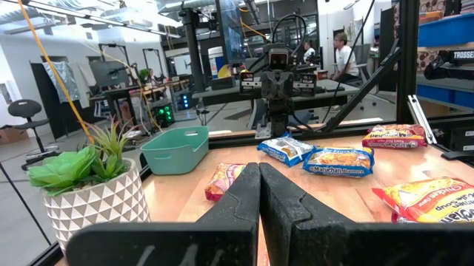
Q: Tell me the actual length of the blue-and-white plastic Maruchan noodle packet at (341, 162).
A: 13.6 centimeters
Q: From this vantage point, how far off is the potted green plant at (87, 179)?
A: 32.9 centimeters
